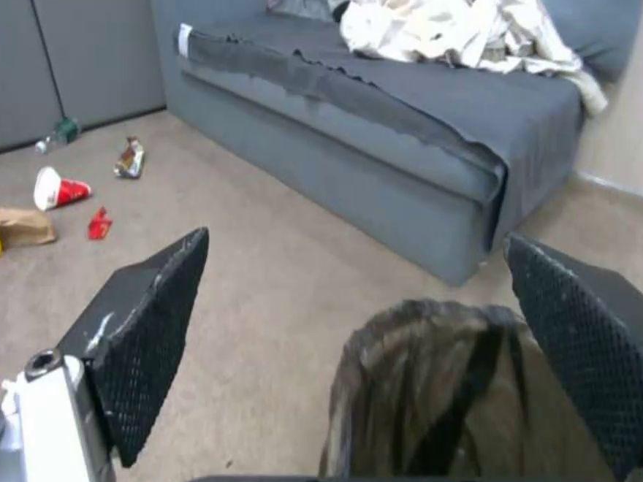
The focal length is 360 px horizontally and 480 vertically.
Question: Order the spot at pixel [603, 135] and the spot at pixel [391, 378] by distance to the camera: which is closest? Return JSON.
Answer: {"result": "spot at pixel [391, 378]"}

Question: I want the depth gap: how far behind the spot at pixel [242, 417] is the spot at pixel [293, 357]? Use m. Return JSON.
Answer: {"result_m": 0.089}

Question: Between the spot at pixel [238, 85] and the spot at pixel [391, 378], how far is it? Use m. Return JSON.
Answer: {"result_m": 0.930}

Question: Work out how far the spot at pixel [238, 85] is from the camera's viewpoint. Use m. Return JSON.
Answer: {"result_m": 1.086}

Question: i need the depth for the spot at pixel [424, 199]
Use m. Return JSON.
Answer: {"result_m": 0.762}

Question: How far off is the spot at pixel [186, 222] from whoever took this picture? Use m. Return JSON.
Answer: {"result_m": 0.946}

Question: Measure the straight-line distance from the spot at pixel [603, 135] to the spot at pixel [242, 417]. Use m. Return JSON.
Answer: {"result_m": 1.255}

